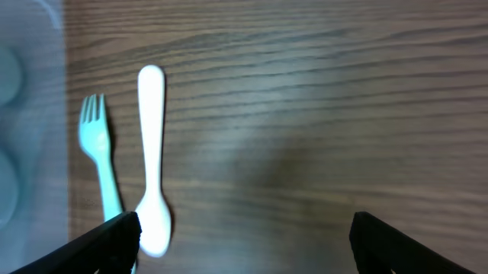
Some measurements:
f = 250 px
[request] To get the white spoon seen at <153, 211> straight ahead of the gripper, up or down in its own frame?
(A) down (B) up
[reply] A
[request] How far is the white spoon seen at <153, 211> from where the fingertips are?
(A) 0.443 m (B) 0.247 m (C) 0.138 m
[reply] C
